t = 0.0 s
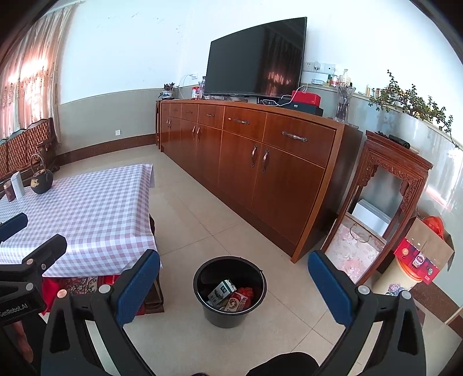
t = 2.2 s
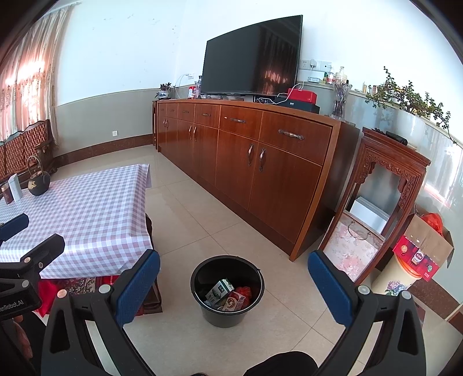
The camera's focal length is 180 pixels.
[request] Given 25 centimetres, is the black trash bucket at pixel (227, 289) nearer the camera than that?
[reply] No.
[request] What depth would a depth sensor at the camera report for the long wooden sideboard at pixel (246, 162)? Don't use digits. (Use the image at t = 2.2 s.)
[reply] One hundred five centimetres.
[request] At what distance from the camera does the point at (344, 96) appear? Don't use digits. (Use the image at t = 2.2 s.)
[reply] Seventy-two centimetres.
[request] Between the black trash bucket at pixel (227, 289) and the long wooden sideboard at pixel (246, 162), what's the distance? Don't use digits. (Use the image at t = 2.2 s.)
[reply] Seventy-three centimetres.
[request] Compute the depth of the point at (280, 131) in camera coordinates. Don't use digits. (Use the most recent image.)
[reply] Eighty centimetres.
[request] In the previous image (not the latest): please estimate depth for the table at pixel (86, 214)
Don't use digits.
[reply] Forty-two centimetres.
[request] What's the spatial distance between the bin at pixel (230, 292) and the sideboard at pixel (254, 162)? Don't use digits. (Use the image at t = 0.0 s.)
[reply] Seventy-two centimetres.
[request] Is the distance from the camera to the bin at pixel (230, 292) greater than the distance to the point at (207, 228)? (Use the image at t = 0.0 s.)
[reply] No.
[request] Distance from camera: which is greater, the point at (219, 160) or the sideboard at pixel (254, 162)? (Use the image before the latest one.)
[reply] The point at (219, 160).
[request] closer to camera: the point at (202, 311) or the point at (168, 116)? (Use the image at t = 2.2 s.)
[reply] The point at (202, 311).
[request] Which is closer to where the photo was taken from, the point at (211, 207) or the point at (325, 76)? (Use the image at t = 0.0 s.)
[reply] The point at (325, 76).
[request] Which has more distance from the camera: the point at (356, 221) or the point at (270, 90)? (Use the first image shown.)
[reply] The point at (270, 90).
